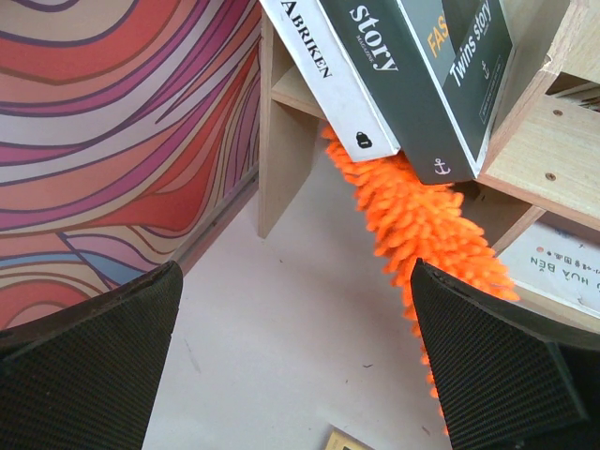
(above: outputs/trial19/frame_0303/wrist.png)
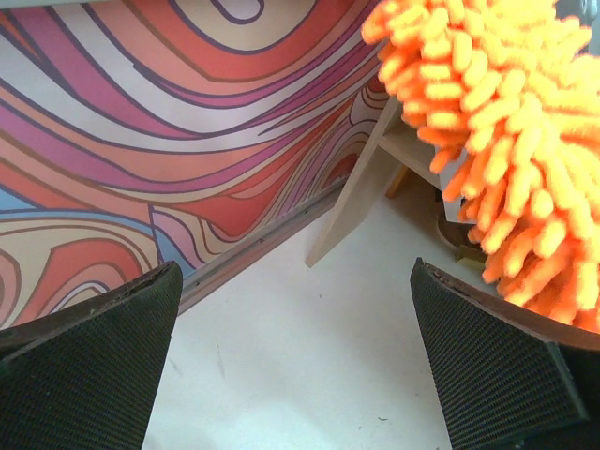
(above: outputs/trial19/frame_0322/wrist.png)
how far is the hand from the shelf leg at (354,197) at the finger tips roughly 31.1 centimetres
